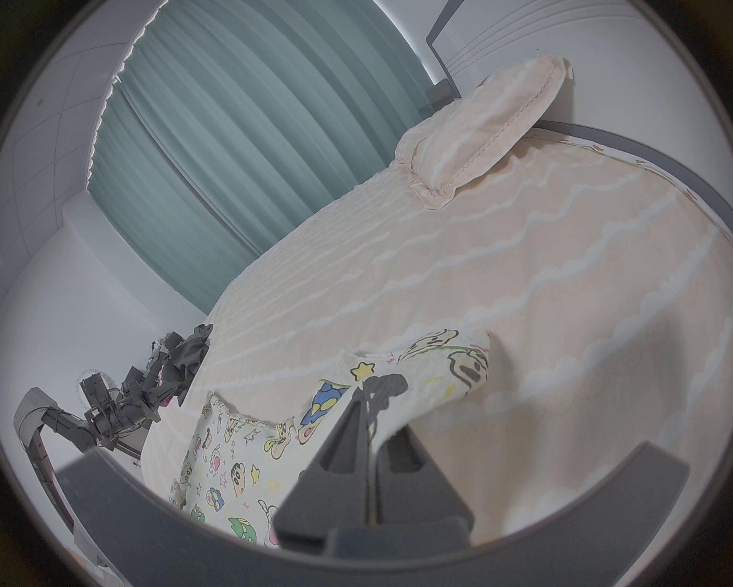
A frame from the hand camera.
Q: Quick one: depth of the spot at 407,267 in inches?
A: roughly 10.0 inches
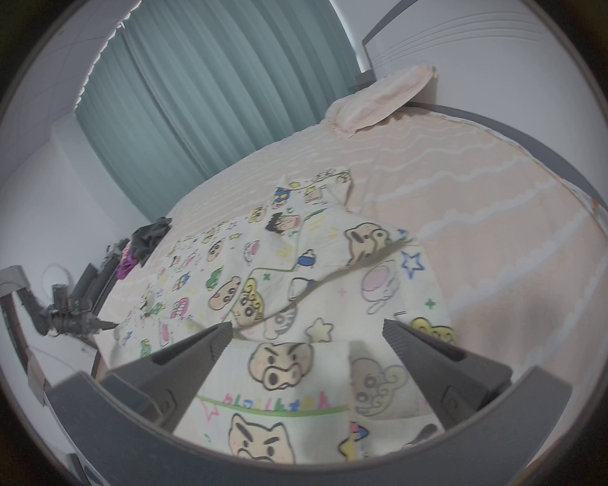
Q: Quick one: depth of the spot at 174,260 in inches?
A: roughly 14.8 inches
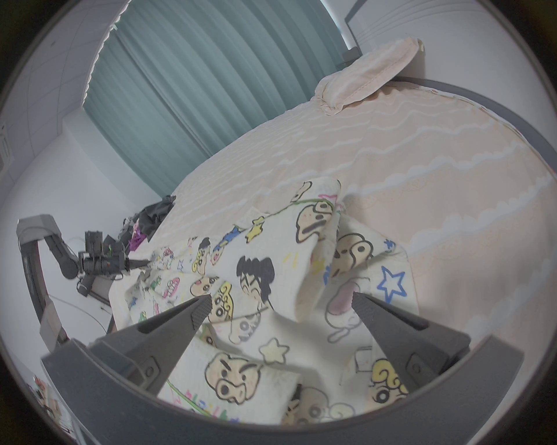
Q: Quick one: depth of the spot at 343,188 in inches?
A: roughly 6.6 inches
